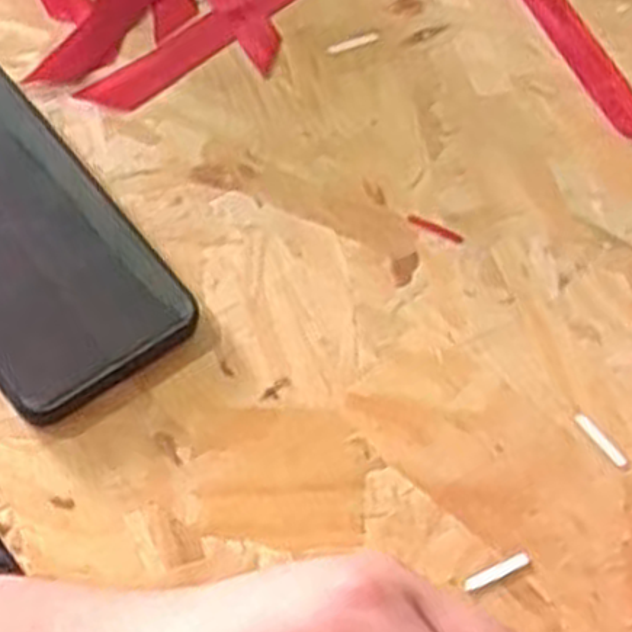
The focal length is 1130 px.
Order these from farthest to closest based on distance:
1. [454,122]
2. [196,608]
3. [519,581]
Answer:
1. [454,122]
2. [519,581]
3. [196,608]

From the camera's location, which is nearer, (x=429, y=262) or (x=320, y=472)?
(x=320, y=472)

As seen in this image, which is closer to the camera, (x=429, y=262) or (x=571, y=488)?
(x=571, y=488)

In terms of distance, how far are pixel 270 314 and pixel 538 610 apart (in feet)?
0.480

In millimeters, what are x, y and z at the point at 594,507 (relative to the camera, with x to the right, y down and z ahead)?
(98, 68, 400)

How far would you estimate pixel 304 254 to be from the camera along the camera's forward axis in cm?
44.5

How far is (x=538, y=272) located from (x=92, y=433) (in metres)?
0.184

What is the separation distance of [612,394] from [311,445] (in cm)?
11.4

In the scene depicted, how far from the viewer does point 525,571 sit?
1.263 ft

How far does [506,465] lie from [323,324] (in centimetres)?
8.6

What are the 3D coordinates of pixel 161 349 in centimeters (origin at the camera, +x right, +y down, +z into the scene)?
(-5.7, 1.2, 41.6)

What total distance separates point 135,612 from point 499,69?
309 millimetres

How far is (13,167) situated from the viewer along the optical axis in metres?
0.441

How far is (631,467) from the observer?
407 millimetres

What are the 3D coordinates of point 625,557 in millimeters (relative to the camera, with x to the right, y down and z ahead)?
(107, 84, 391)

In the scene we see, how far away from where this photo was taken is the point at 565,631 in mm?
376

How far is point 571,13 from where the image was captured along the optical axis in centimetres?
52.4

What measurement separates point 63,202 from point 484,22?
8.14 inches

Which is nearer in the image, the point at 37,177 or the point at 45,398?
the point at 45,398

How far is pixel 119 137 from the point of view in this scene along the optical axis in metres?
0.467

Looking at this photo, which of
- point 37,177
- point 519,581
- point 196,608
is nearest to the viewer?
point 196,608

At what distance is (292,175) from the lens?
46.4 centimetres

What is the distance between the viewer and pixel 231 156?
466mm
